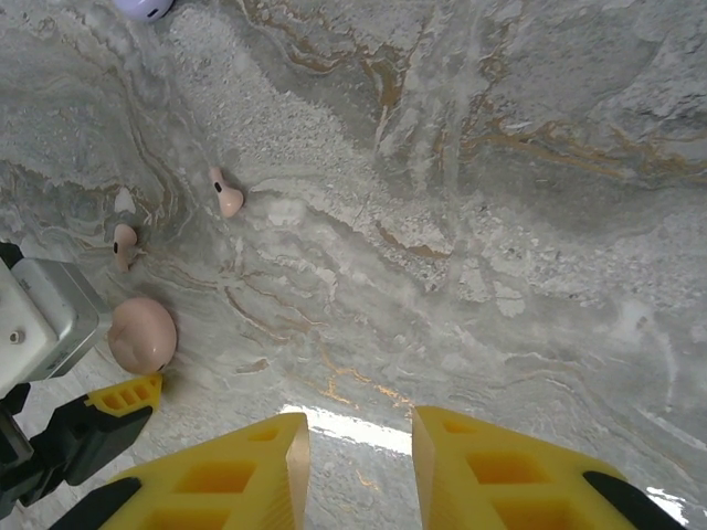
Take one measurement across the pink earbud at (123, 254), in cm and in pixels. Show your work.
Physical span ~ 3.2 cm
Opposite edges: (122, 272), (126, 225)
Apparent span = sqrt((126 - 122)**2 + (272 - 225)**2) = 47 px
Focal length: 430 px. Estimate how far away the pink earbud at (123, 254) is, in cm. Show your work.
Depth = focal length * physical span / apparent span = 430 * 3.2 / 47 = 29.3 cm
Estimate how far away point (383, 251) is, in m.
0.214
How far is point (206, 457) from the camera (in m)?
0.071
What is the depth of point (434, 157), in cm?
20.2
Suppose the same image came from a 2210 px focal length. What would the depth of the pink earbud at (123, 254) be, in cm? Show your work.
Depth = focal length * physical span / apparent span = 2210 * 3.2 / 47 = 150.5 cm
